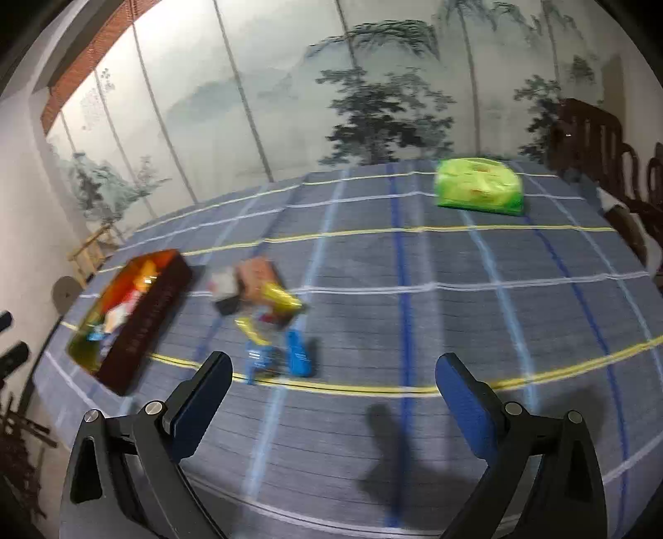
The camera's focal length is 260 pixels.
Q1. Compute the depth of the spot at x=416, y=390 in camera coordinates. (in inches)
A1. About 6.8 inches from the camera.

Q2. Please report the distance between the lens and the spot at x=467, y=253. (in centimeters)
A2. Approximately 26.8 centimeters.

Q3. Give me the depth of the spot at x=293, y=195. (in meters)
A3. Maybe 0.498 meters.

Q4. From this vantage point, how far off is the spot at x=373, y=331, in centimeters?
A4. Depth: 22.3 centimeters.

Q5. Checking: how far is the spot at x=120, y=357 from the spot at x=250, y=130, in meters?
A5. Around 1.073 meters, point to point.

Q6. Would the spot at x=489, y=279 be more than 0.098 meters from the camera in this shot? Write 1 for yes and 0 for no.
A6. 1

